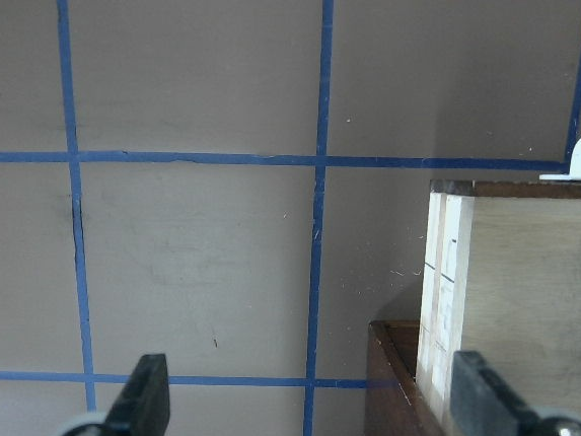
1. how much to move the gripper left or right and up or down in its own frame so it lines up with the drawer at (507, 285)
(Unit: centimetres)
15.5 centimetres to the right and 3.2 centimetres down
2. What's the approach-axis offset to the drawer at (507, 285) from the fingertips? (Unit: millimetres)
191 millimetres
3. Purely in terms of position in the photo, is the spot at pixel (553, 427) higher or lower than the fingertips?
lower
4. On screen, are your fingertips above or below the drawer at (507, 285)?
below
